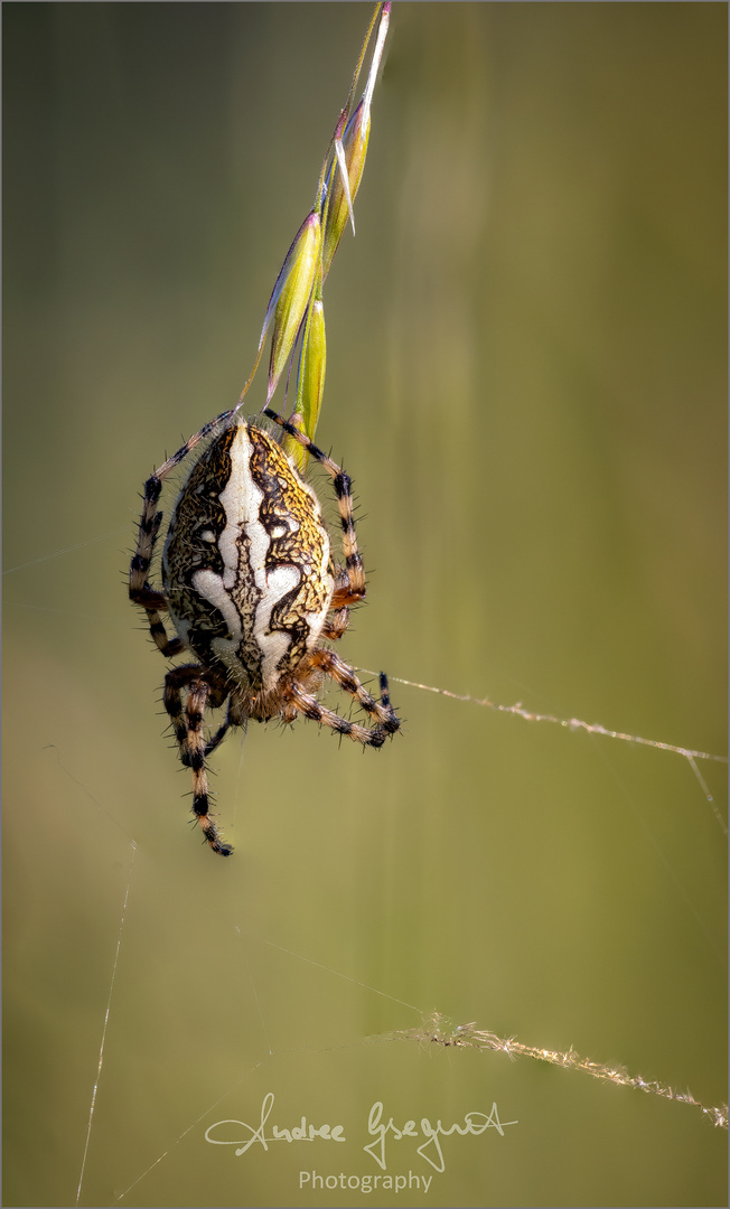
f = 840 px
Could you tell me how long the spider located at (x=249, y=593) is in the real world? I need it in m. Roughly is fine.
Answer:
0.02 metres
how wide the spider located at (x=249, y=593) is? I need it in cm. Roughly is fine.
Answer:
1 centimetre
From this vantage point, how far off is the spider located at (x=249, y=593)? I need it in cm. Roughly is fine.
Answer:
3 centimetres
